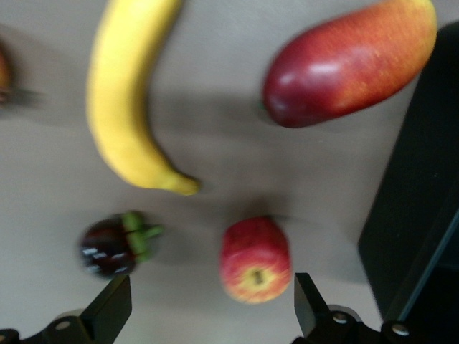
The forward offset of the banana at pixel (125,100) from the gripper's fingertips along the tool axis is 55 mm.
For a straight-on approach to the banana at pixel (125,100), shift the end effector 70 mm to the left and 114 mm up.
Only counting the approach direction, the dark mangosteen at pixel (107,243) is forward of the fingertip plane by 92 mm.
The remaining forward travel before the fingers are even with the apple at pixel (255,260) is 68 mm.
The arm's lateral step to align the jaws with the dark mangosteen at pixel (107,243) is 105 mm to the left.
From the hand's current position, the apple at pixel (255,260) is to the right.
